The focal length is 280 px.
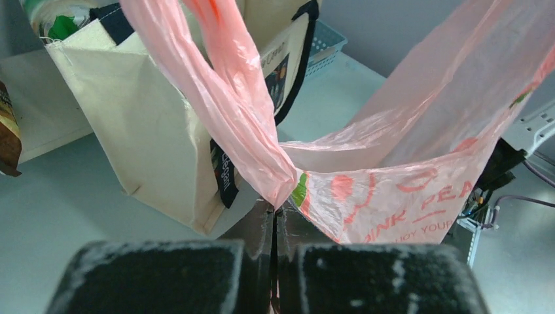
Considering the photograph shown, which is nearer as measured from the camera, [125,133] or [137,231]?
[125,133]

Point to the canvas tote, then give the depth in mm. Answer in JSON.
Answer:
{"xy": [146, 127], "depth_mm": 301}

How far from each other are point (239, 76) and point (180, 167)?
23.8cm

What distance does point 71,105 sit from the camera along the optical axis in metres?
0.420

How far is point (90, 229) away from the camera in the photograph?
38.4cm

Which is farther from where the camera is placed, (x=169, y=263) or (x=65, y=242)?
(x=65, y=242)

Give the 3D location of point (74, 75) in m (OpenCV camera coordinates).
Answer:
(-0.180, -0.072, 0.245)

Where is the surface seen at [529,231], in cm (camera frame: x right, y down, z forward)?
(48.8, 14.6, 54.6)

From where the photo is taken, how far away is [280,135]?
55.8cm

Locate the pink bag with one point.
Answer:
[392,193]

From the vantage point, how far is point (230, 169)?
40.6 centimetres

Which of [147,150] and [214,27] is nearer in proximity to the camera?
[214,27]

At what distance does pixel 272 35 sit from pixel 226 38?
16.78 inches

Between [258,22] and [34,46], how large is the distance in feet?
1.369

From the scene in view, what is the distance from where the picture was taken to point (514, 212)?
56.6 cm

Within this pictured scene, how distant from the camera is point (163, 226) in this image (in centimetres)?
40.7

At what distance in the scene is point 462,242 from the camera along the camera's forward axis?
49.3 centimetres

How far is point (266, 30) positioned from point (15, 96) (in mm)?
391

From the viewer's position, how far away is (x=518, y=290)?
46.6 centimetres
